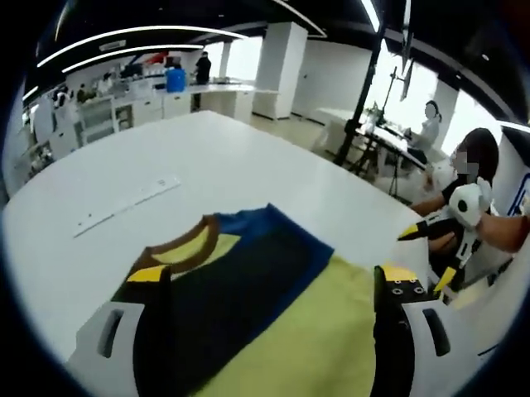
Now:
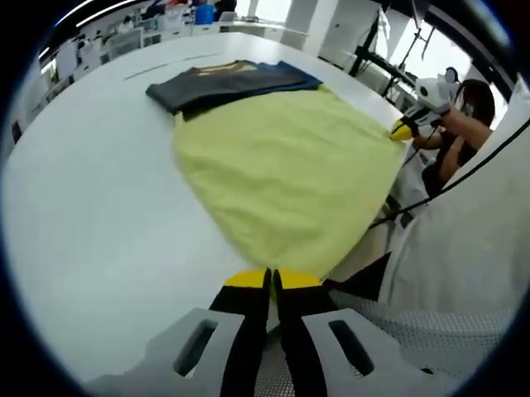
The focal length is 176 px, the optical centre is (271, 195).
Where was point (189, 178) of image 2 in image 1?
out of view
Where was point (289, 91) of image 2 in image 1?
[294, 302]
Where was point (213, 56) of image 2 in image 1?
[172, 194]
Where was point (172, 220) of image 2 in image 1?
out of view
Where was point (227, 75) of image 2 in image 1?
[199, 286]
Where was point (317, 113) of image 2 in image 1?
[335, 337]
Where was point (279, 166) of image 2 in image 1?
out of view
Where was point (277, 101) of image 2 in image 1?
[283, 341]
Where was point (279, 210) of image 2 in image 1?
out of view
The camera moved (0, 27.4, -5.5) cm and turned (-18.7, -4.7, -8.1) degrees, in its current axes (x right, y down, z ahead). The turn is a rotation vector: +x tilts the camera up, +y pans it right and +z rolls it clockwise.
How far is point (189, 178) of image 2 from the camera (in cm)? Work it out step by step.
In image 1: out of view, so can't triangulate
Depth: about 15.6 cm
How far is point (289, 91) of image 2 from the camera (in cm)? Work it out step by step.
In image 1: (294, 302)
Lens distortion: too large to triangulate
Depth: about 29.2 cm
